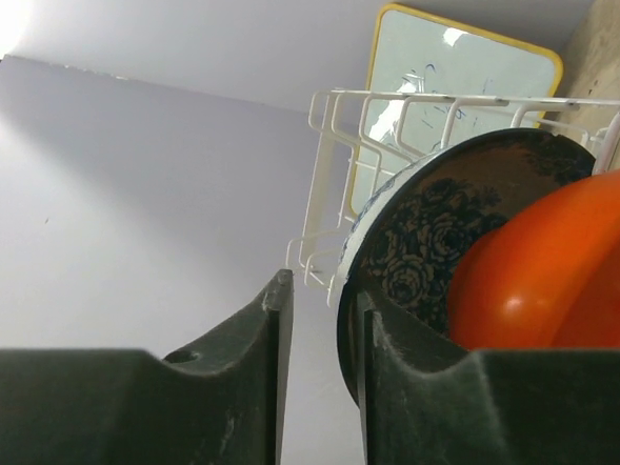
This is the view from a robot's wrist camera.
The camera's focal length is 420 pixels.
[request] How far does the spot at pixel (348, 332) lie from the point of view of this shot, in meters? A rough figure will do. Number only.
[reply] 0.14
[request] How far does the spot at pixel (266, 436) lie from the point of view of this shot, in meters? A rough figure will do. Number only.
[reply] 0.08
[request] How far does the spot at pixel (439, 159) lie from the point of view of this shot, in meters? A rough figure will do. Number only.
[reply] 0.14
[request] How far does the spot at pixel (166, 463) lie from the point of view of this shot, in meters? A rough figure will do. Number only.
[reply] 0.04
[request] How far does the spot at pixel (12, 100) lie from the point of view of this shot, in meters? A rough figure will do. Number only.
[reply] 0.79
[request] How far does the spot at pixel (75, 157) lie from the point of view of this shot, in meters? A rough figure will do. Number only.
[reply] 0.74
